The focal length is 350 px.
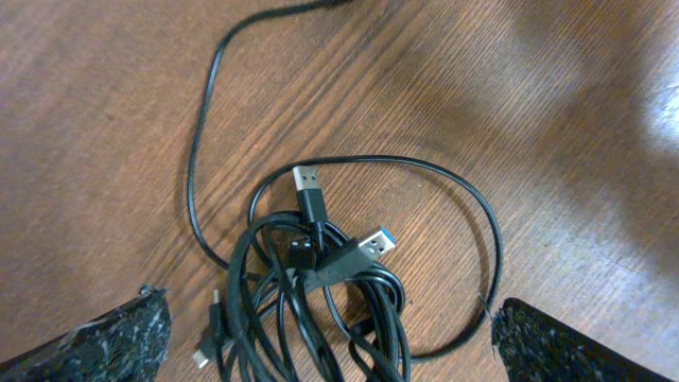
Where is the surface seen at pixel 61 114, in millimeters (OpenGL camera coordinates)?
(-161, 45, -196)

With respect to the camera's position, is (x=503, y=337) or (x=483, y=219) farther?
(x=483, y=219)

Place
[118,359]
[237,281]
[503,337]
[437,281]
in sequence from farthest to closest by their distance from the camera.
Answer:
[437,281]
[237,281]
[503,337]
[118,359]

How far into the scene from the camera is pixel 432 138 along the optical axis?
19.0cm

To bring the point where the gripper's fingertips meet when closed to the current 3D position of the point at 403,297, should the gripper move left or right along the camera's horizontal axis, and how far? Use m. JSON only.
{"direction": "right", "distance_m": 0.034}

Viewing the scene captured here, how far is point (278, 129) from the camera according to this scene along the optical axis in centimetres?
19.2

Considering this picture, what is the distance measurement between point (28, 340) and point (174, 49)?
18.3cm

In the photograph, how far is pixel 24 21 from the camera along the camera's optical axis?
19.9 cm

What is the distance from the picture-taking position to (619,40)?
19.0 cm

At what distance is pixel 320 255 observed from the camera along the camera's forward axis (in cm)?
16.8

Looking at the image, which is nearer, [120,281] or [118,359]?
[118,359]

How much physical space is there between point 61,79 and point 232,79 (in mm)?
101

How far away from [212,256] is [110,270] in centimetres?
6.0

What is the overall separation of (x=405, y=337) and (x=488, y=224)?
75 mm

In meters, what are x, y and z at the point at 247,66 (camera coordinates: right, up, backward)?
(-0.052, 0.071, -0.194)

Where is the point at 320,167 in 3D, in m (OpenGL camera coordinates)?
(-0.011, 0.014, -0.191)

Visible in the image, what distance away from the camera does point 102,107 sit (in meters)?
0.20

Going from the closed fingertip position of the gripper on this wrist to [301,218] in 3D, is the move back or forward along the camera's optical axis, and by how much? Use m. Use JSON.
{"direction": "forward", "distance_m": 0.086}

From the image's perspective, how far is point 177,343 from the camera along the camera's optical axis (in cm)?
18.9

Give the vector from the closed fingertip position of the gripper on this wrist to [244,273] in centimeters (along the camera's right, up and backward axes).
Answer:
(-4.7, -0.7, -7.6)

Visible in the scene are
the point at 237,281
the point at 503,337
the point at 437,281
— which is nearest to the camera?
the point at 503,337

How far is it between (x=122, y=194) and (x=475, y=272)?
0.661ft

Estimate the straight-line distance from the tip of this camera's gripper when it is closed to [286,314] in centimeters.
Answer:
10.3

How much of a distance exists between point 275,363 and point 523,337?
12.6 centimetres

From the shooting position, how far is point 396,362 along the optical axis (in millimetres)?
164

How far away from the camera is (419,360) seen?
184 mm
